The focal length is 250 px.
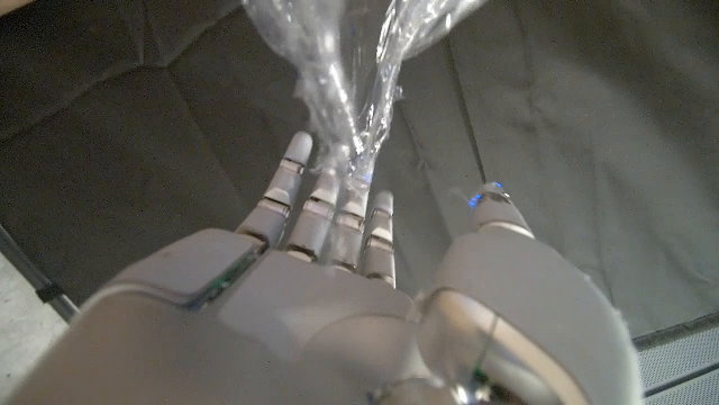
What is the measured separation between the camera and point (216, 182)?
395mm

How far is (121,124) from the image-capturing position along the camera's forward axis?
37.0cm

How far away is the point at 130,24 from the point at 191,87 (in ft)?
0.322

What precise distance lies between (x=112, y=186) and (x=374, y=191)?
41.3 centimetres

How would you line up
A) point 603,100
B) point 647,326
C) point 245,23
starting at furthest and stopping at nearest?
1. point 647,326
2. point 603,100
3. point 245,23

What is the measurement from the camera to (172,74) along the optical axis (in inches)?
13.91

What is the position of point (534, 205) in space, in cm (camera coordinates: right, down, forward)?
(28.0, -0.9, 41.1)

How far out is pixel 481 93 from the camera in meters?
0.365

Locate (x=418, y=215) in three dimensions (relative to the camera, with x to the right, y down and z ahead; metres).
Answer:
(0.090, 0.006, 0.412)

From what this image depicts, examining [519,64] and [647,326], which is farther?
[647,326]

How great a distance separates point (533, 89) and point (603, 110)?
0.117 meters

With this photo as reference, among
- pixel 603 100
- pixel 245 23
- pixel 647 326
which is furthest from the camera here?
pixel 647 326

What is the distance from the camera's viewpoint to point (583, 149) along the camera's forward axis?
38.9 centimetres

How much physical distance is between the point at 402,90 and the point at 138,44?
0.369m

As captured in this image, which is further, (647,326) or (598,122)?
(647,326)

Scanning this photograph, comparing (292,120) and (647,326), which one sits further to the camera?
(647,326)

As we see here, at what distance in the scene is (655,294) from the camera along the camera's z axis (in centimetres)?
45.6

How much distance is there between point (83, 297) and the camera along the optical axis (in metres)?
0.442

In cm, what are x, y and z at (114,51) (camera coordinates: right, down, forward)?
(-34.4, -20.4, 34.4)

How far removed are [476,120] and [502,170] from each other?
0.278ft

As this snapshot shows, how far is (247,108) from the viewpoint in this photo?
366 mm

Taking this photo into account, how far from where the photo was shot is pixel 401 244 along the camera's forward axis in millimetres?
426

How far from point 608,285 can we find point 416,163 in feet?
1.353
